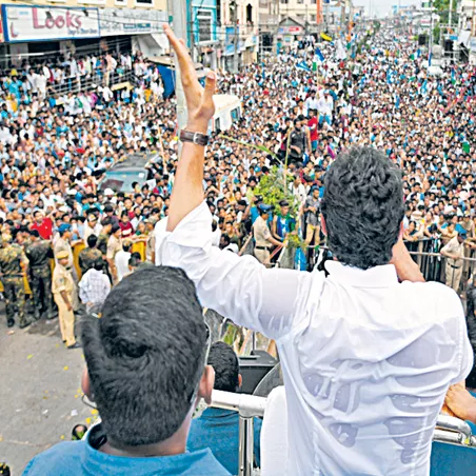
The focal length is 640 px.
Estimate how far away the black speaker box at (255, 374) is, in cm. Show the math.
Edge pixels: (252, 350), (251, 394)
True size ≈ 23.5 cm
Size in the image = √((252 − 251)² + (394 − 350)²) = 44 px
Depth = focal length × true size ÷ size in the image = 640 × 23.5 ÷ 44 = 341.8 cm
